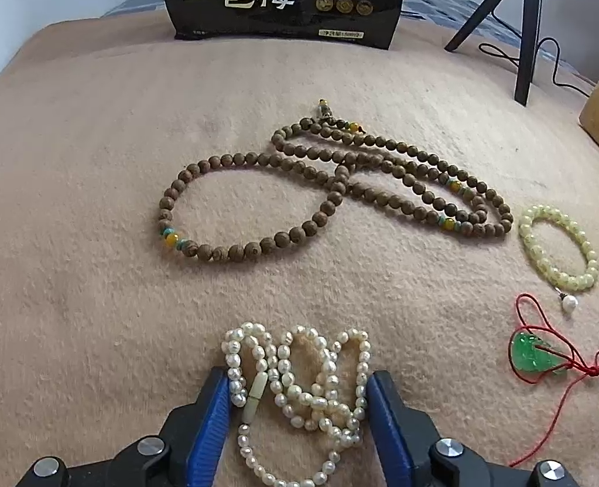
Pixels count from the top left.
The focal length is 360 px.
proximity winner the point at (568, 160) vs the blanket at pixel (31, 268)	the blanket at pixel (31, 268)
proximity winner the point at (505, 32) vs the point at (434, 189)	the point at (434, 189)
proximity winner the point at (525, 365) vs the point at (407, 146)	the point at (525, 365)
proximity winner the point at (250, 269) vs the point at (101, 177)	the point at (250, 269)
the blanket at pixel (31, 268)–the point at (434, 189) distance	20.6 cm
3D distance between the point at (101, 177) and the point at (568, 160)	34.4 cm
